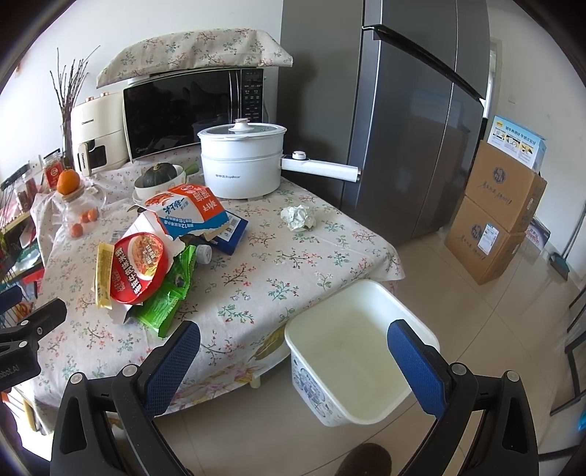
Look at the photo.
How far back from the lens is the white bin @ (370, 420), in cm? Maybe 23.6 cm.
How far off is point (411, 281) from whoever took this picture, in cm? 80.7 cm.
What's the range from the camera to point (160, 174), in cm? 47.2 cm from the camera.
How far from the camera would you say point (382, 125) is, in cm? 49.5 cm, roughly.
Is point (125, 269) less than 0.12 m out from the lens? nope
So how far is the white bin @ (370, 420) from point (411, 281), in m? It's about 0.686 m.
